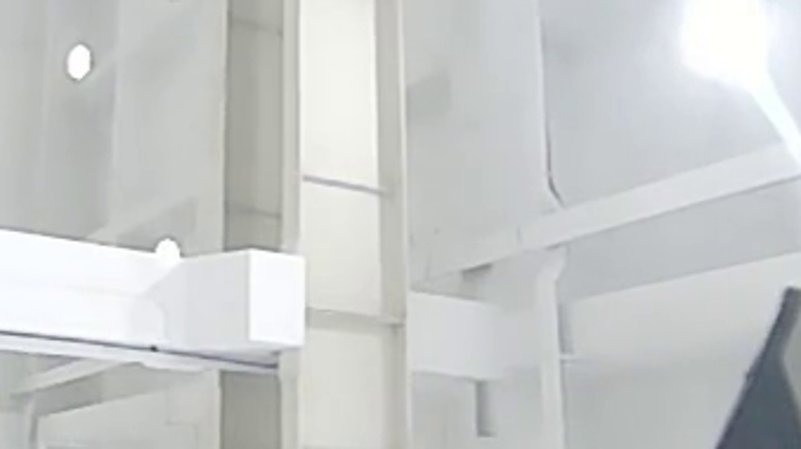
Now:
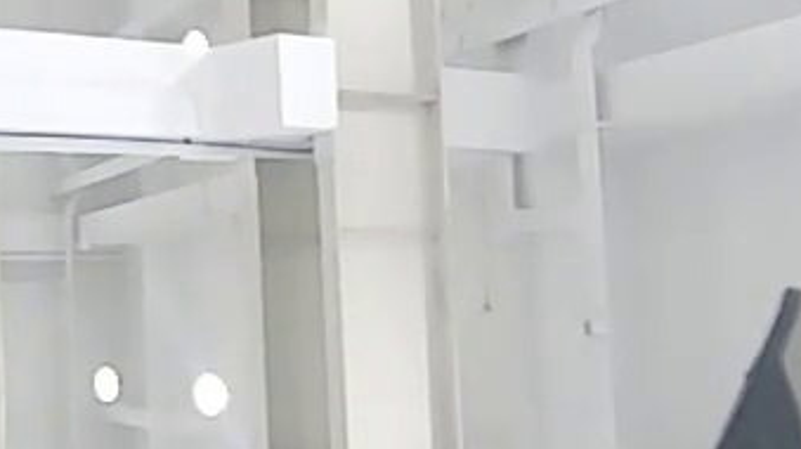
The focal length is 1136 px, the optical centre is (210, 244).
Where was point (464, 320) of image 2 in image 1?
out of view
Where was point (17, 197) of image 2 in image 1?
out of view
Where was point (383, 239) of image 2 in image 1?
out of view
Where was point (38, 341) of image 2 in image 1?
out of view
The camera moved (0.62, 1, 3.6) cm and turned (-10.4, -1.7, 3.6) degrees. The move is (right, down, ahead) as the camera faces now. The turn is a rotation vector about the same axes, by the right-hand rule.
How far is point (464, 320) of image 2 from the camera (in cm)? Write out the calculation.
Same point in image 1: out of view, so can't triangulate
Estimated depth ≈ 494.9 cm
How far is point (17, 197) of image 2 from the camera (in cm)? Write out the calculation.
Same point in image 1: out of view, so can't triangulate
Estimated depth ≈ 655.3 cm
